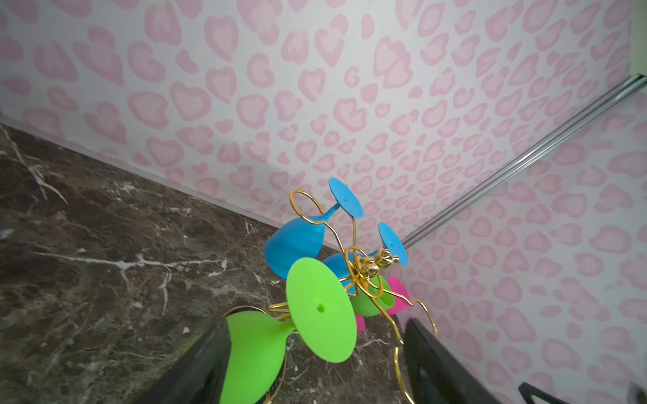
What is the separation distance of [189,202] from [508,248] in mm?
968

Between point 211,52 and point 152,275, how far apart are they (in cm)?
38.6

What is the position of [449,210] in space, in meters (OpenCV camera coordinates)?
(0.529, 0.033, 0.888)

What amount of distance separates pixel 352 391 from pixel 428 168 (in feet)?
2.04

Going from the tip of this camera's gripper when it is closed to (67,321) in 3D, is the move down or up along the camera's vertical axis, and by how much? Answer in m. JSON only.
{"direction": "down", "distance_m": 0.096}

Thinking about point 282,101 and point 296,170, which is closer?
point 282,101

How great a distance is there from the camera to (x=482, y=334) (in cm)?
72.4

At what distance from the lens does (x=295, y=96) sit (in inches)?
19.44

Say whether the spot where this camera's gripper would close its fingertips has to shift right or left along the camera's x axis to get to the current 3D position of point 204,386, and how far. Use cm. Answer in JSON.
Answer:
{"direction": "left", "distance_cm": 3.6}

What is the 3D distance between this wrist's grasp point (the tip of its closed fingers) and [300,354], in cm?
47.5

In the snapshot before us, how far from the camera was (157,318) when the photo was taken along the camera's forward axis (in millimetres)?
361

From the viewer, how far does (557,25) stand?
520mm

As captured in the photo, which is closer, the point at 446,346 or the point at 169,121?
the point at 169,121

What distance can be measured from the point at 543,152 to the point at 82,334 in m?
1.19

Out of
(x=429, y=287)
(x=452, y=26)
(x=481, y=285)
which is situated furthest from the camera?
(x=429, y=287)

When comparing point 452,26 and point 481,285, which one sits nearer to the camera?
point 452,26

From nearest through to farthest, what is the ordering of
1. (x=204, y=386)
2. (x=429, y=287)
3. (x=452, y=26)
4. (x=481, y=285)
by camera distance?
(x=204, y=386) < (x=452, y=26) < (x=481, y=285) < (x=429, y=287)

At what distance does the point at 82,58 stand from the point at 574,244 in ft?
3.94

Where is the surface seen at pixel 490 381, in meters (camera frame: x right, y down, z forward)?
(0.527, 0.502, 0.674)

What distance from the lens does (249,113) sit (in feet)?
1.62

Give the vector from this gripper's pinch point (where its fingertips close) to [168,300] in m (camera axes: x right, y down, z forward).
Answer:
(-0.249, 0.106, 0.292)

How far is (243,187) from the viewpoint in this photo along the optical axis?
620mm

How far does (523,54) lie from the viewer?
549mm

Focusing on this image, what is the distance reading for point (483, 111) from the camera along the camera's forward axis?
635 millimetres

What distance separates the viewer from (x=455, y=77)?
0.55 meters

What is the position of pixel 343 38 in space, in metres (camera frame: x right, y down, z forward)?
(0.056, -0.300, 0.444)

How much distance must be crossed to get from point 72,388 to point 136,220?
245 mm
